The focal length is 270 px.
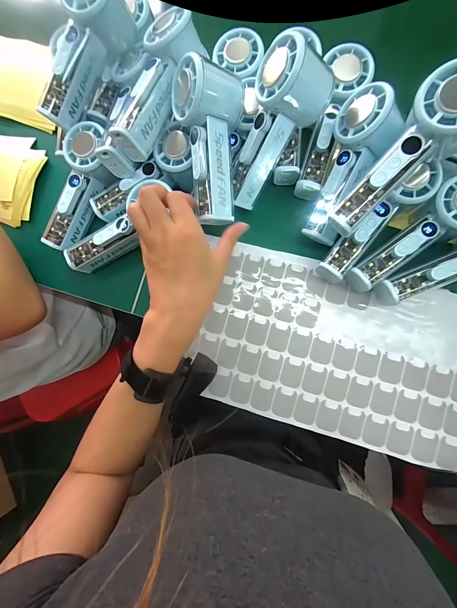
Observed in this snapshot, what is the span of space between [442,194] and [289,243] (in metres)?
0.160

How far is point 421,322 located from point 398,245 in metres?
0.098

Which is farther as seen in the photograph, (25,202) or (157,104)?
(25,202)

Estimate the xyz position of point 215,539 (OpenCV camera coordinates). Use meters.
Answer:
(-0.009, 0.159, 0.180)

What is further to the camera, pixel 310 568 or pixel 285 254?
pixel 285 254

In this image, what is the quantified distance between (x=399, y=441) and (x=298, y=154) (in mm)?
350

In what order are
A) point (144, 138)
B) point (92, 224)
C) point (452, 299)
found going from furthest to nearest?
1. point (92, 224)
2. point (452, 299)
3. point (144, 138)

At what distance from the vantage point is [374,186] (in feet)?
0.801

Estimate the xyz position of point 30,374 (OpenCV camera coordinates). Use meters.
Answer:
(-0.325, 0.116, 0.437)

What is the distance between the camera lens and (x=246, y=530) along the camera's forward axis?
0.187 m

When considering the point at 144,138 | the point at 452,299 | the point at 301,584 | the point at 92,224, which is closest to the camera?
the point at 301,584

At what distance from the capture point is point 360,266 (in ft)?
0.962

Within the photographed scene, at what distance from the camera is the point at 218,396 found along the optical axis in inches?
12.96

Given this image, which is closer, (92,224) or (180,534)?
(180,534)

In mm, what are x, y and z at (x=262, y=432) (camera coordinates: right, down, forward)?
(52, 196, 407)

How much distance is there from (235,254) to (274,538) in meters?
0.275

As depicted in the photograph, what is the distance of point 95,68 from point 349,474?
2.031 ft

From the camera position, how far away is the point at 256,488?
22.2 centimetres

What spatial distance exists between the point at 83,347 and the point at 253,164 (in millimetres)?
438

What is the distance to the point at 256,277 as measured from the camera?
334 millimetres

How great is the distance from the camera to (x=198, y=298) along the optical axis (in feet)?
0.837

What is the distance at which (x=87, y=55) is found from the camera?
0.960ft

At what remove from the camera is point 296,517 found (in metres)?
0.202
